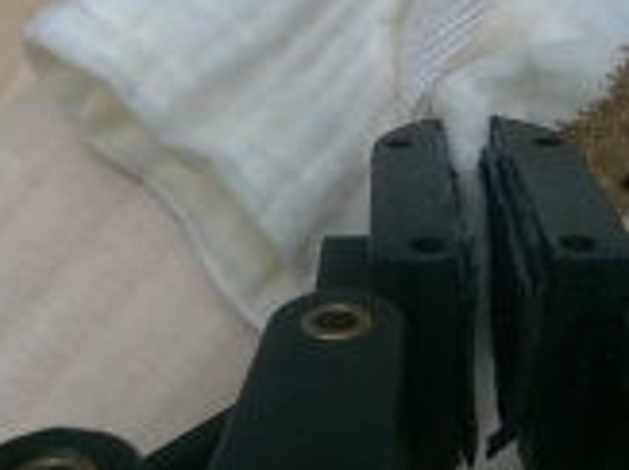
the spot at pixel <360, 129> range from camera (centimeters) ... 11.0
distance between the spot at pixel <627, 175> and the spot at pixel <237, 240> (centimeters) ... 5.0
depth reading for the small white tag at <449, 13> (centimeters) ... 11.4
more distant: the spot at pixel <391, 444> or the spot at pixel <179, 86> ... spot at pixel <179, 86>
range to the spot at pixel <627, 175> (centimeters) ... 10.3
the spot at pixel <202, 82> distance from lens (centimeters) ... 10.6
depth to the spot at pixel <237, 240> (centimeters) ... 10.4
